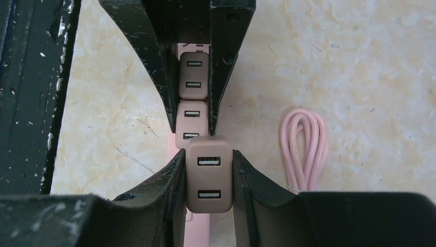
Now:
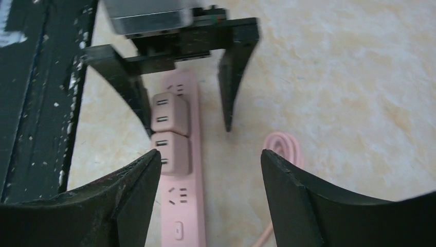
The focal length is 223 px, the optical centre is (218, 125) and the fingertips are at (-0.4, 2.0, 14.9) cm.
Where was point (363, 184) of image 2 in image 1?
[390, 176]
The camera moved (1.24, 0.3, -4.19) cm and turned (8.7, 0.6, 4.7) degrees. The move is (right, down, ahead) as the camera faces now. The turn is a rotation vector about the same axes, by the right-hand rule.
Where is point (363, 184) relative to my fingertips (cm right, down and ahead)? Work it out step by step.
Same point in image 1: (390, 176)
Lens distortion: small
Corrected for the turn = (390, 176) rotated by (-8.7, -0.6, -4.7) degrees = (399, 198)
Disparity in x = 399 - 363 = 36 px
Pixels from centre = 399 - 218 = 181 px
Depth = (focal length * move right - pixels from centre * move ahead) / disparity = (223 * 1.24 - 181 * (-4.19)) / 36 = (276.52 - (-758.39)) / 36 = 1034.91 / 36 = 28.7 cm
Right of the camera ≈ 19.0 cm
Down from the camera ≈ 7.8 cm
From the fingertips = (right, down, depth) - fingertips = (19.0, 7.8, 28.7) - (-0.4, 2.0, 14.9) = (19.4, 5.8, 13.8) cm
If I closed now, would that point be between the fingertips? no
